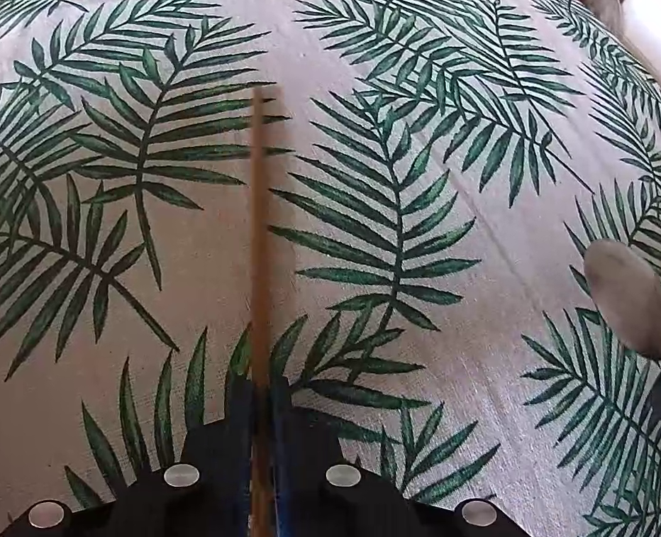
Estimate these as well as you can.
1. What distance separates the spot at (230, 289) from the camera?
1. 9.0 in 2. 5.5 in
2. 5.5 in
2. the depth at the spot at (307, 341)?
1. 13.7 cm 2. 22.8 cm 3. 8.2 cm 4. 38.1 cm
1. 13.7 cm
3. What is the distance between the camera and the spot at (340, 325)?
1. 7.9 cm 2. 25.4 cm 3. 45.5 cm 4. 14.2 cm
4. 14.2 cm
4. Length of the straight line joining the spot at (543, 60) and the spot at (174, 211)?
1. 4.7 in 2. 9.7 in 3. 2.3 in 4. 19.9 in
2. 9.7 in
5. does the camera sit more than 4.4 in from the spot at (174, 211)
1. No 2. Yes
2. Yes
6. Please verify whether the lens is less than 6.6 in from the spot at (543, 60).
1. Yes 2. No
2. No
